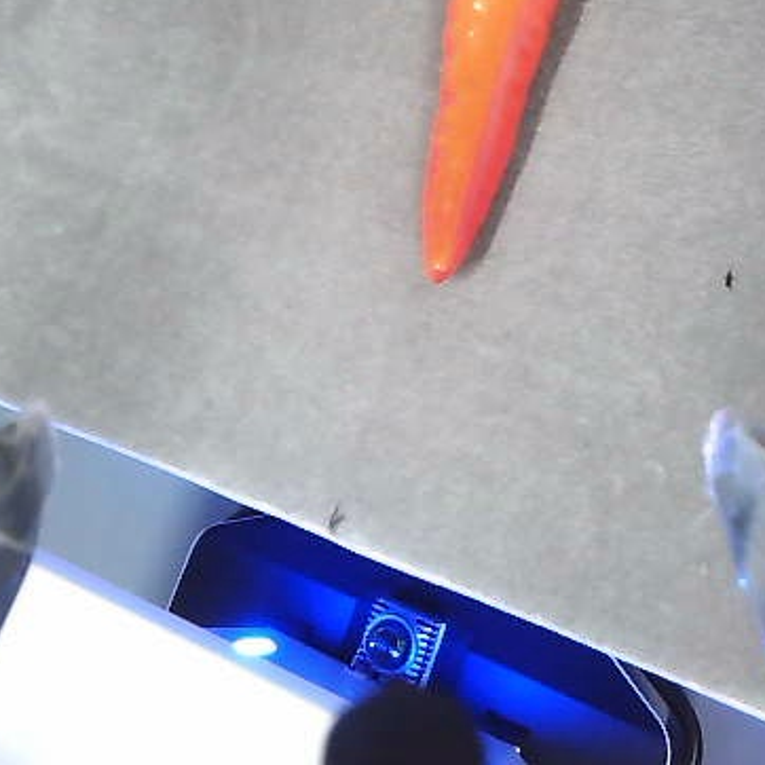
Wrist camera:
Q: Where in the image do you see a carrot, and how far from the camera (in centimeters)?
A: (495, 68), 33.9 cm
